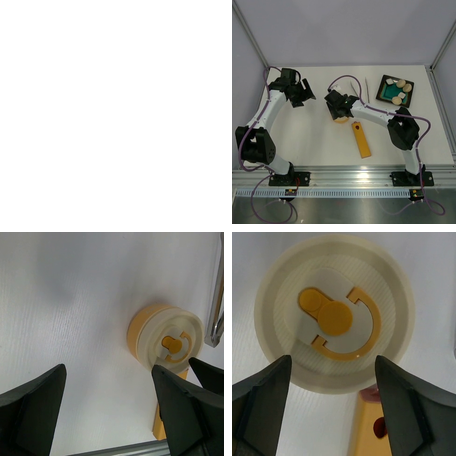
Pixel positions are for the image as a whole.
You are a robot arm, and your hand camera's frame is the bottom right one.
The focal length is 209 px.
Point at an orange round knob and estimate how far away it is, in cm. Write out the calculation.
Location: (334, 318)
Endpoints: (329, 303), (341, 334)
Apparent size = √((341 − 329)² + (334 − 303)²) = 33 px
Physical size ≈ 2.4 cm
Depth = focal length × physical size ÷ apparent size = 209 × 2.4 ÷ 33 = 15.2 cm
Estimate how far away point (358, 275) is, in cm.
14.7
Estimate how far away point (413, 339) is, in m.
0.231
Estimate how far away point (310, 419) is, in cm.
23.6
